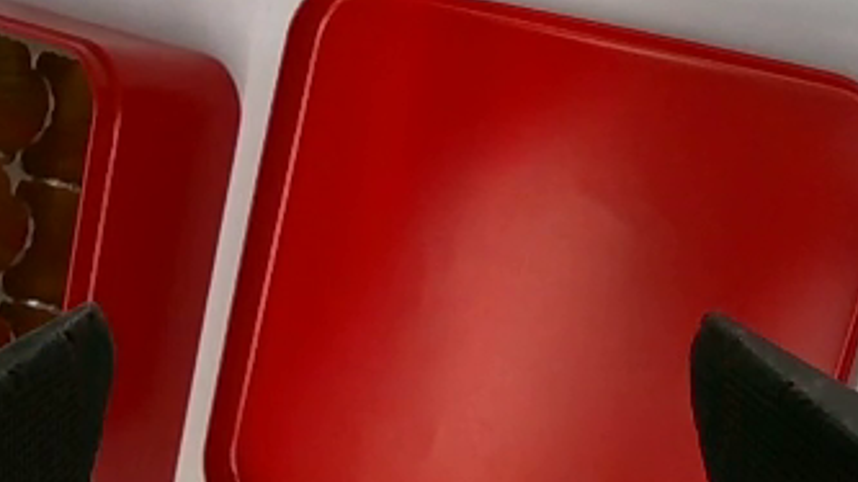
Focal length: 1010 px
From the camera's perspective, does the red box at pixel (3, 163) sit right or left of the hand?
Answer: left
Camera directions only: what left/right, up/down and forward/back move takes the red lid at pixel (511, 199) to the red box at pixel (3, 163)? (in mm) Use signs: + is right and down and forward.
Answer: (-169, -13, +58)
